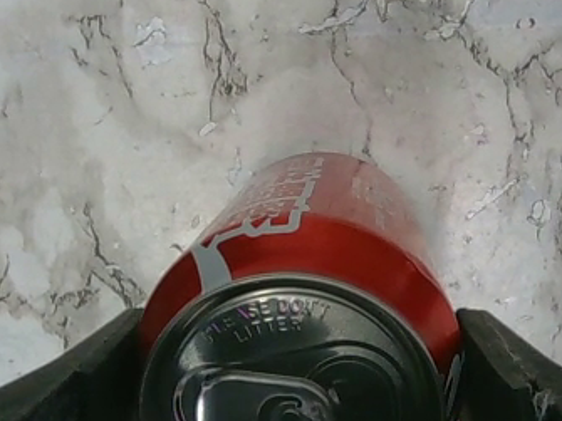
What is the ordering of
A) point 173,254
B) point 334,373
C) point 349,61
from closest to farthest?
point 334,373, point 349,61, point 173,254

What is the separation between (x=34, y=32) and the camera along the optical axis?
0.221m

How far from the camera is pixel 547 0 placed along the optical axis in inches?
7.88

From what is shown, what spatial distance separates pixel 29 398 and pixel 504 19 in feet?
0.569

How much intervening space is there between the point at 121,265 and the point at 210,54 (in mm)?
79

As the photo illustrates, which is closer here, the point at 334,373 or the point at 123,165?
the point at 334,373

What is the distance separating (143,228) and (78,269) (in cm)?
2.9

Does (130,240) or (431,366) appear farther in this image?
(130,240)

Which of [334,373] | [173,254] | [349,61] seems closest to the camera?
[334,373]

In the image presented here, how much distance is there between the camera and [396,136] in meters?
0.215

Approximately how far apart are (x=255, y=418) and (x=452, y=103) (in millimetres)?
134

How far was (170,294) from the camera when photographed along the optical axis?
0.403 ft

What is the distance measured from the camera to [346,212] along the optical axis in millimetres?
131

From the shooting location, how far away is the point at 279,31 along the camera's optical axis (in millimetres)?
212

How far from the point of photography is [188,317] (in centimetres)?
11.4

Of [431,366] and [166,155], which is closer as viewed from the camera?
[431,366]

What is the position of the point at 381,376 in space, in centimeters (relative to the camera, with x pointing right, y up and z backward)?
(1.7, -2.8, -11.0)

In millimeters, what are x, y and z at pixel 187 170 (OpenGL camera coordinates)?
(-31, 13, -225)

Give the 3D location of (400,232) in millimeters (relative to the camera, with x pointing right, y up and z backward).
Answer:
(26, -5, -141)

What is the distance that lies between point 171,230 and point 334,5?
0.092 meters

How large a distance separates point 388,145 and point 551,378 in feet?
0.421

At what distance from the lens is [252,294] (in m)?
0.112

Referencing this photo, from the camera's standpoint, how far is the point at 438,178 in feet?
0.708
